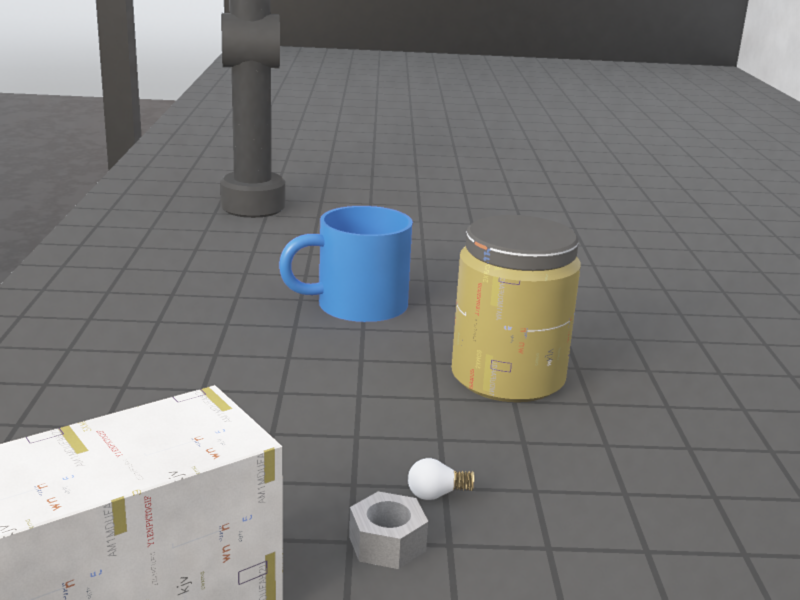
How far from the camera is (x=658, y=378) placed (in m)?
0.75

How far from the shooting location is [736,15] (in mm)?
2063

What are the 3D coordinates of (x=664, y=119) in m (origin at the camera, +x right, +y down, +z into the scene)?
(0.432, -0.295, 1.589)

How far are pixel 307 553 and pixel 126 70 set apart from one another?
2465mm

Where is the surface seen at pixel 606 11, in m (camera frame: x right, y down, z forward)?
(0.436, -0.610, 2.057)

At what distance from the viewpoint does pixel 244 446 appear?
451 mm

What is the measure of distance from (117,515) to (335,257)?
0.41m

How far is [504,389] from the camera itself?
691mm

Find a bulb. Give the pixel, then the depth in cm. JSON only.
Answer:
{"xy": [437, 479], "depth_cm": 57.4}

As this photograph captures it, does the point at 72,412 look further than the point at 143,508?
Yes

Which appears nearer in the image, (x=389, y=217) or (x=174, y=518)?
(x=174, y=518)

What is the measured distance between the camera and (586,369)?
75.4cm

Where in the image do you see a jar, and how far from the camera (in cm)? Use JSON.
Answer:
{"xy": [515, 307], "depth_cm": 66.5}

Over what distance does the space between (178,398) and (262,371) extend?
238 millimetres

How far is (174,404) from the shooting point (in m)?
0.48

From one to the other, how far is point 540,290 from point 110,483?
0.34m

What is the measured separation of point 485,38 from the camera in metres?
2.08

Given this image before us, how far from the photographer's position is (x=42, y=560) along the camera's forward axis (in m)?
0.40

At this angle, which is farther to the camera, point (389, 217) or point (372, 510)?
point (389, 217)
